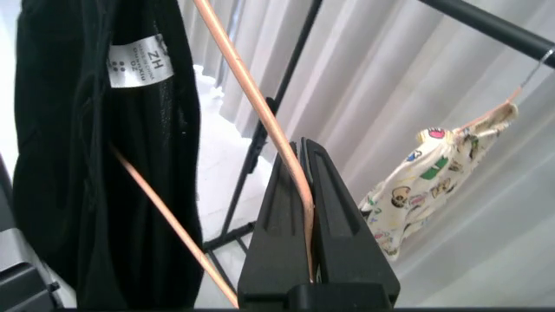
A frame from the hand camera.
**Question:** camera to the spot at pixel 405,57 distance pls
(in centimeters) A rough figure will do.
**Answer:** That's 91 centimeters.

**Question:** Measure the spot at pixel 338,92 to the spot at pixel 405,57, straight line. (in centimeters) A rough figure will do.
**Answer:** Roughly 30 centimeters.

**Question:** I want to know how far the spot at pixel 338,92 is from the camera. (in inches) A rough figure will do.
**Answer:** It's about 45 inches away.

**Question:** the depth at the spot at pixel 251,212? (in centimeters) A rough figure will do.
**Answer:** Estimated at 138 centimeters.

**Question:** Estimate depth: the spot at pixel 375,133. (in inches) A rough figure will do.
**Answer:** Depth: 41 inches.

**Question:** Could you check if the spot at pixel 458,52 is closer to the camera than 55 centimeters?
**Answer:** Nope

